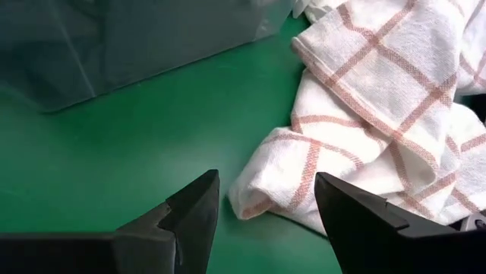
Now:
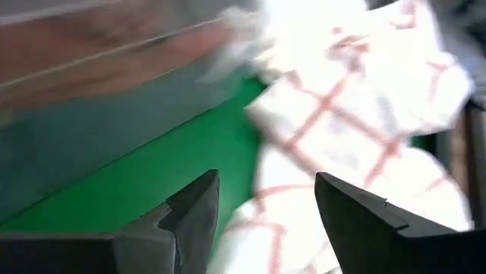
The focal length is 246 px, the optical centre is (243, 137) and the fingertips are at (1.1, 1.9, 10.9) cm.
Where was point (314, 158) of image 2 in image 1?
[353, 97]
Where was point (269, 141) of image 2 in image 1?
[310, 76]
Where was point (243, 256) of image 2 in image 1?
[280, 159]
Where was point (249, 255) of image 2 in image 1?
[285, 161]
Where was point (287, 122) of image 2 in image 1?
[330, 58]
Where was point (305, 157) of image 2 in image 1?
[345, 95]
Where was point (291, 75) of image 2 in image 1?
[343, 8]
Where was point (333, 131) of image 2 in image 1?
[377, 71]
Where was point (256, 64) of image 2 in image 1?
out of view
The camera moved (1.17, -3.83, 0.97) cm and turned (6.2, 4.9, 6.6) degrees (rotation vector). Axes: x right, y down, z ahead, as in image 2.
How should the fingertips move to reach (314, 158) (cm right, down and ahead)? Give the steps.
Same point in image 1: (353, 97)
Lens distortion: small
With the camera's turn undone = (353, 97) rotated by (-6.2, -4.9, -6.6) degrees = (324, 114)
Shift in y = 114 - 158 = -44 px
Pixels from centre = 114 - 137 = -23 px
Depth = (focal length × move down - pixels from centre × move ahead) / shift = (246 × (-3.83) - (-23) × 0.97) / (-44) = (-942.18 - (-22.31)) / (-44) = -919.87 / (-44) = 20.9 cm
Right of the camera = (x - centre x) × depth / focal length = (314 - 243) × 20.9 / 246 = 6.0 cm
Down from the camera = (y - centre y) × depth / focal length = (158 - 137) × 20.9 / 246 = 1.8 cm
Offset = (right, down, depth) - fingertips = (6.0, 1.8, 20.9) - (1.1, 1.9, 10.9) = (4.9, -0.1, 10.0) cm
Between the fingers? no
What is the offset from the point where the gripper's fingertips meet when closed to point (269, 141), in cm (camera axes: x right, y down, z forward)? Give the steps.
Same point in image 1: (310, 76)
Lens distortion: small
With the camera's turn undone = (310, 76) rotated by (-6.2, -4.9, -6.6) degrees = (281, 99)
Shift in y = 99 - 141 = -42 px
Pixels from centre = 99 - 137 = -38 px
Depth = (focal length × move down - pixels from centre × move ahead) / shift = (246 × (-3.83) - (-38) × 0.97) / (-42) = (-942.18 - (-36.86)) / (-42) = -905.32 / (-42) = 21.6 cm
Right of the camera = (x - centre x) × depth / focal length = (269 - 243) × 21.6 / 246 = 2.3 cm
Down from the camera = (y - centre y) × depth / focal length = (141 - 137) × 21.6 / 246 = 0.4 cm
Offset = (right, down, depth) - fingertips = (2.3, 0.4, 21.6) - (1.1, 1.9, 10.9) = (1.2, -1.5, 10.7) cm
Between the fingers? no
